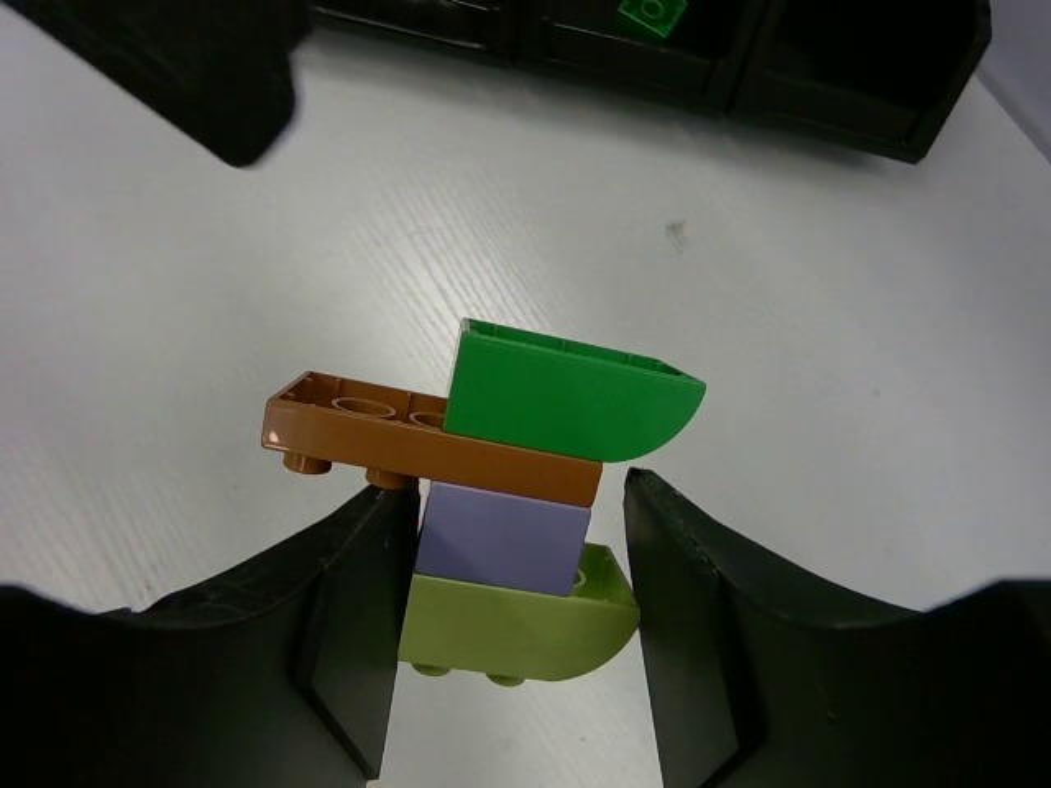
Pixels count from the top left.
<question>The purple brick at (486, 537) — depth?</question>
<answer>Around 0.124 m.</answer>
<question>how wide the purple brick at (486, 537) is?</question>
<answer>Around 0.018 m.</answer>
<question>How far does the purple brick at (486, 537) extend at its longest?</question>
<answer>Around 0.031 m.</answer>
